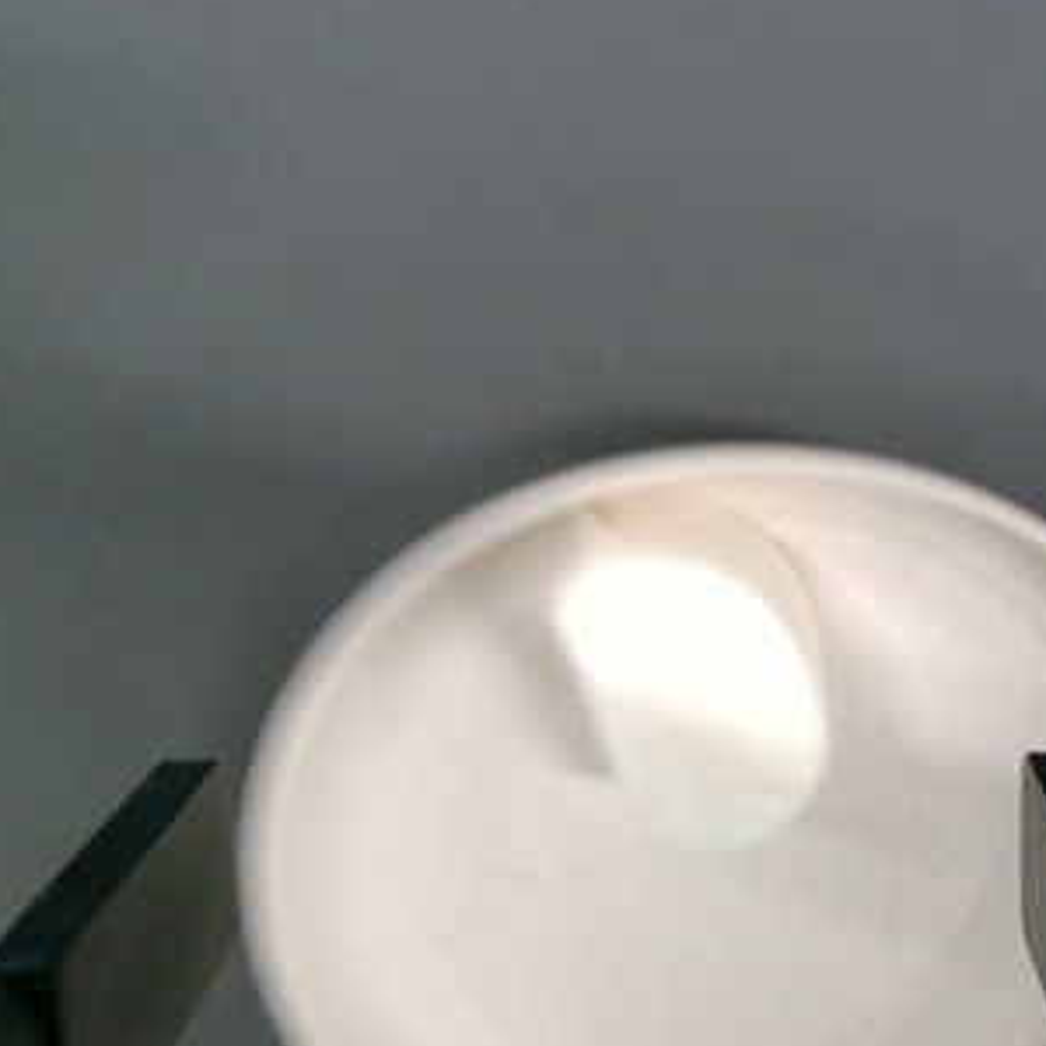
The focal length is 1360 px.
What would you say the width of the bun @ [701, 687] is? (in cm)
5.2 cm.

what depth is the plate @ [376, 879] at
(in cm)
28.4 cm.

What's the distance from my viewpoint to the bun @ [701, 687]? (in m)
0.282 m.

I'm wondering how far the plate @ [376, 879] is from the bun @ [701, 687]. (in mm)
80 mm.

